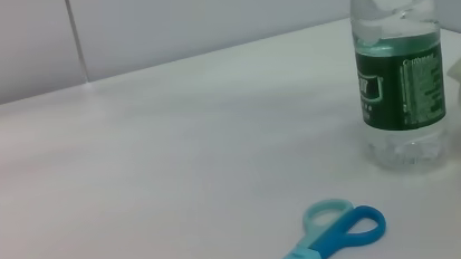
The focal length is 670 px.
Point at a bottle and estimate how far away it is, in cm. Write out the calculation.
Location: (395, 27)
Opposite edges: (354, 40), (439, 32)
Span in pixels = √((439 − 354)² + (40 − 32)²) = 85 px
Real span ≈ 5.8 cm
Depth = focal length × real span ÷ span in pixels = 670 × 5.8 ÷ 85 = 45.7 cm
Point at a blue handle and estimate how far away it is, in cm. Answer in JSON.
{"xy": [338, 237], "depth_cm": 39.3}
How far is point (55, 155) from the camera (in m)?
0.598
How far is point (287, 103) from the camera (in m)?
0.645
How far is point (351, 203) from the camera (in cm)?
43.6
